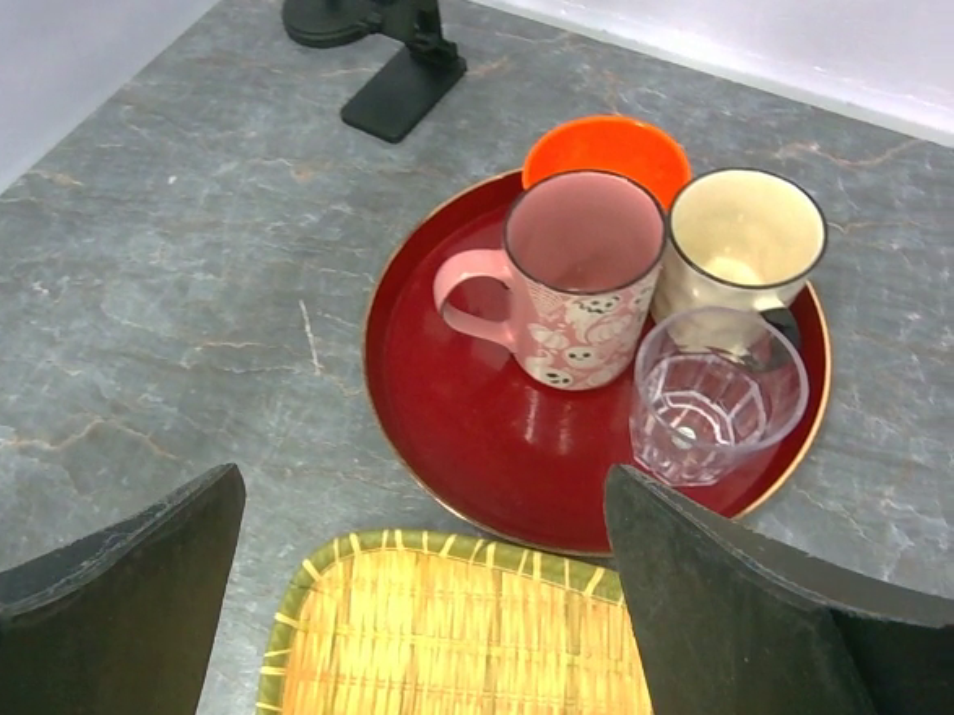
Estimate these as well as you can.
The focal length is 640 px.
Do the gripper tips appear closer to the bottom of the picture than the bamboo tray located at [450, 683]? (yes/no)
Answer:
No
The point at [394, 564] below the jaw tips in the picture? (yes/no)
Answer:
Yes
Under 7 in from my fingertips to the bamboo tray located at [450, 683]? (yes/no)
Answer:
No
